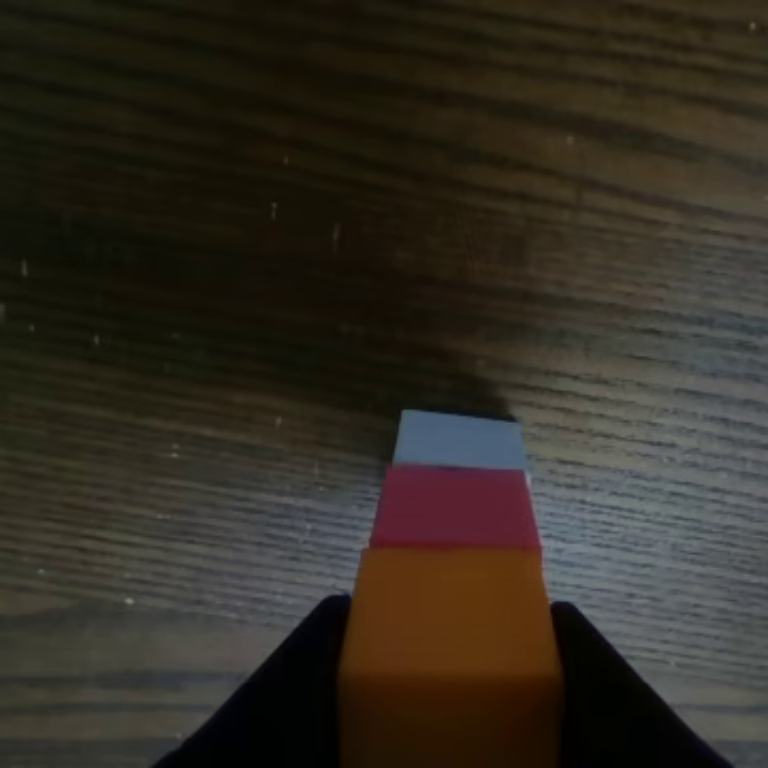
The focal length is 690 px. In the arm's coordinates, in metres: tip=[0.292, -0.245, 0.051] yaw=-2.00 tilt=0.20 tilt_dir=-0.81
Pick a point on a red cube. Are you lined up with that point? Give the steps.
Red cube: pixel (455, 513)
Where the gripper would land: (440, 641)
Gap right in the image ~ 0.003 m
Gap up in the image ~ 0.012 m
Image right, in the arm's axes = (cos(yaw), sin(yaw)) = (cos(-2.00), sin(-2.00)) = (-0.416, -0.909)
Image up, in the arm's axes = (-sin(yaw), cos(yaw)) = (0.909, -0.416)
Move = gap right * image right + gap up * image up = 0.003 * (-0.416, -0.909) + 0.012 * (0.909, -0.416) = (0.010, -0.008) m
Target = tip + move = (0.292, -0.245) + (0.010, -0.008) = (0.302, -0.253) m
Length of the move = sqrt(0.010**2 + (-0.008)**2) = 0.013 m
Lined up (within 0.02 m)? 0.013 < 0.02, so yes
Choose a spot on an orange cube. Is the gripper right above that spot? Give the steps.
Orange cube: pixel (444, 653)
Where the gripper would land: (440, 641)
Gap right in the image ~ 0.000 m
Gap up in the image ~ 0.011 m
Image right, in the arm's axes = (cos(yaw), sin(yaw)) = (cos(-2.00), sin(-2.00)) = (-0.416, -0.909)
Image up, in the arm's axes = (-sin(yaw), cos(yaw)) = (0.909, -0.416)
Move = gap right * image right + gap up * image up = 0.000 * (-0.416, -0.909) + 0.011 * (0.909, -0.416) = (0.010, -0.005) m
Target = tip + move = (0.292, -0.245) + (0.010, -0.005) = (0.302, -0.250) m
Length of the move = sqrt(0.010**2 + (-0.005)**2) = 0.011 m
Lined up (within 0.02 m)? 0.011 < 0.02, so yes
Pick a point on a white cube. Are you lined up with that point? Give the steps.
White cube: pixel (464, 440)
Where the gripper would land: (440, 641)
Gap right in the image ~ 0.005 m
Gap up in the image ~ 0.012 m
Image right, in the arm's axes = (cos(yaw), sin(yaw)) = (cos(-2.00), sin(-2.00)) = (-0.416, -0.909)
Image up, in the arm's axes = (-sin(yaw), cos(yaw)) = (0.909, -0.416)
Move = gap right * image right + gap up * image up = 0.005 * (-0.416, -0.909) + 0.012 * (0.909, -0.416) = (0.009, -0.010) m
Target = tip + move = (0.292, -0.245) + (0.009, -0.010) = (0.301, -0.255) m
Length of the move = sqrt(0.009**2 + (-0.010)**2) = 0.013 m
Lined up (within 0.02 m)? 0.013 < 0.02, so yes
